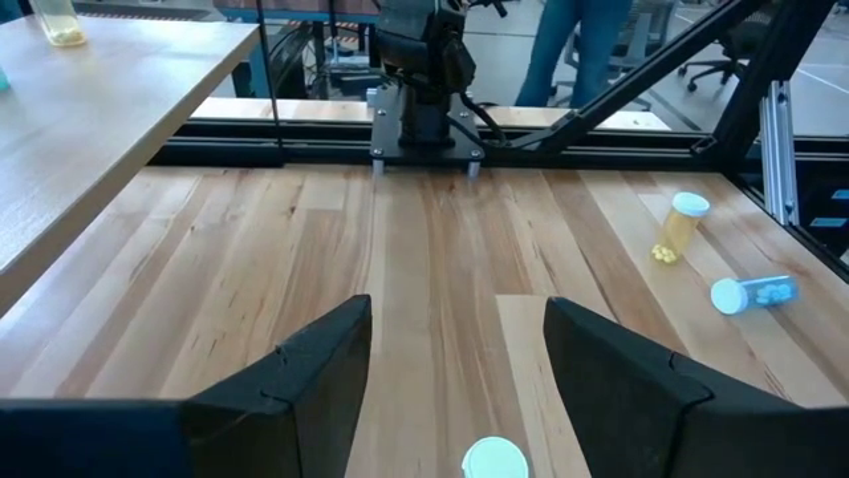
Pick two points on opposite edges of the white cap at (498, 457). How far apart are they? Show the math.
Actual size ~ 2.5 cm
Endpoints: (464, 457), (524, 457)
Apparent size = 524 - 464 = 60 px
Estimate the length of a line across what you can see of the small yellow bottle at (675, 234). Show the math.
Actual size ~ 6.5 cm
Endpoints: (662, 261), (695, 194)
Apparent size = sqrt((695 - 662)**2 + (261 - 194)**2) = 75 px
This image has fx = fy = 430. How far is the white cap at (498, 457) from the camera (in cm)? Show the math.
Distance = focal length * actual size / apparent size = 430 * 2.5 / 60 = 17.9 cm
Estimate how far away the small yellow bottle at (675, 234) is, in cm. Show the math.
Distance = focal length * actual size / apparent size = 430 * 6.5 / 75 = 37.3 cm
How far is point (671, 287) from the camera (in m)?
0.36
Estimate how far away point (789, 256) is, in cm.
39.6
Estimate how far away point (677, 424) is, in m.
0.06
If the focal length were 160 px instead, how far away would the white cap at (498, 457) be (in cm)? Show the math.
Distance = focal length * actual size / apparent size = 160 * 2.5 / 60 = 6.7 cm
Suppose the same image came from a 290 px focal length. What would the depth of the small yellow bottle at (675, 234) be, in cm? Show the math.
Distance = focal length * actual size / apparent size = 290 * 6.5 / 75 = 25.1 cm
